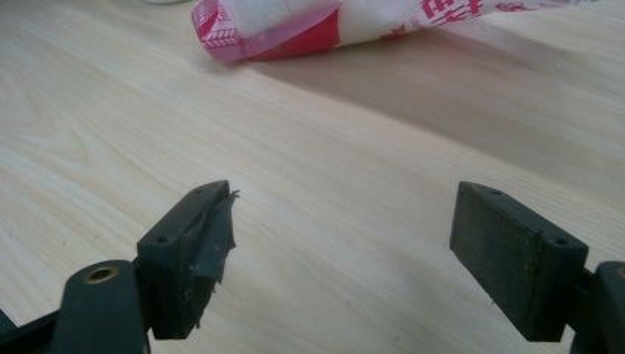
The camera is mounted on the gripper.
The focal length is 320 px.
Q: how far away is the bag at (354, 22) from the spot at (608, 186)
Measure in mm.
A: 132 mm
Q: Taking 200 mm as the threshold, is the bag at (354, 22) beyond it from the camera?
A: Nope
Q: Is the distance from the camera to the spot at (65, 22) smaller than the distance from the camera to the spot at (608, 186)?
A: Nope
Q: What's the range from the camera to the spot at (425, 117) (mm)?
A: Looks like 160 mm.
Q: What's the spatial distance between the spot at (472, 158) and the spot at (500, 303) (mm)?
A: The distance is about 83 mm.
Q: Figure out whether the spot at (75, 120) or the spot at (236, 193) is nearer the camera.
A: The spot at (236, 193) is closer.
